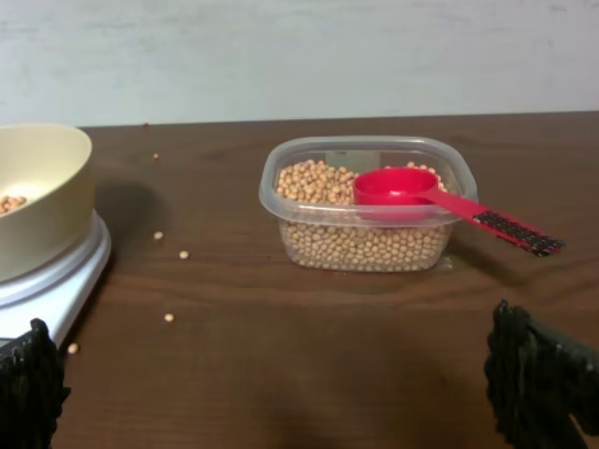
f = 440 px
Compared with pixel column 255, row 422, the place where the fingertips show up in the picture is higher.
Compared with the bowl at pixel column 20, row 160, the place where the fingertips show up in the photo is lower.
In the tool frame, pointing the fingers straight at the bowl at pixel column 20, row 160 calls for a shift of 22.3 centimeters left and 5.5 centimeters down.
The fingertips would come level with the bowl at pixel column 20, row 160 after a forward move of 30.3 centimeters.
